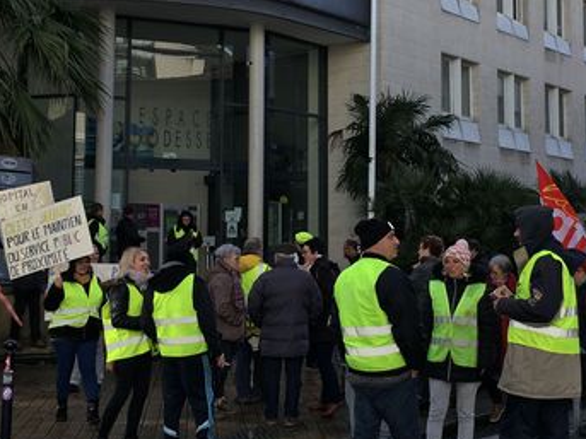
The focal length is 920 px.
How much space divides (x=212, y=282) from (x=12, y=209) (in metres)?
2.17

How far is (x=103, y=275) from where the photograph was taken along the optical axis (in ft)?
33.1

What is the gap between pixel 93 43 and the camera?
15537 millimetres

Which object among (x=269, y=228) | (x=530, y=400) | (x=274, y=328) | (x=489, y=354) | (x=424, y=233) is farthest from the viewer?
(x=269, y=228)

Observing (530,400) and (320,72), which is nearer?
(530,400)

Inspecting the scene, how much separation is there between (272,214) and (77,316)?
1272 cm

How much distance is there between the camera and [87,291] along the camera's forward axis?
951 centimetres

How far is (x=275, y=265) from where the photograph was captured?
368 inches

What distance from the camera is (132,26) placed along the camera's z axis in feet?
67.3

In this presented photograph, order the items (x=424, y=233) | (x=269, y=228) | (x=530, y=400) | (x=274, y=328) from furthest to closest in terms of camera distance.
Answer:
(x=269, y=228) → (x=424, y=233) → (x=274, y=328) → (x=530, y=400)

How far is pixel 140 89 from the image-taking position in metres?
20.8

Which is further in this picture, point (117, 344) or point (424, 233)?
point (424, 233)

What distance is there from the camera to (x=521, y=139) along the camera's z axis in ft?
89.4

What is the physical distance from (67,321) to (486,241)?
7.44 metres

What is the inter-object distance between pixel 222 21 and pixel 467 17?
25.9ft

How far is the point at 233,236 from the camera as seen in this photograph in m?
20.9

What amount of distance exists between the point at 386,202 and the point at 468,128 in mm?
10365

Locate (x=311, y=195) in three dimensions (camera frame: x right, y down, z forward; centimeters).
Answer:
(46, -58, 2241)

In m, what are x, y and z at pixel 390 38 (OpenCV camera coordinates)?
(2.40, -4.44, 22.59)

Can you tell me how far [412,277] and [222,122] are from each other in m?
14.1

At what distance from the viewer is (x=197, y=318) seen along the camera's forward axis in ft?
24.4

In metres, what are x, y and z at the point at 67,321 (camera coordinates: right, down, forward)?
(-2.25, 1.03, 9.35)
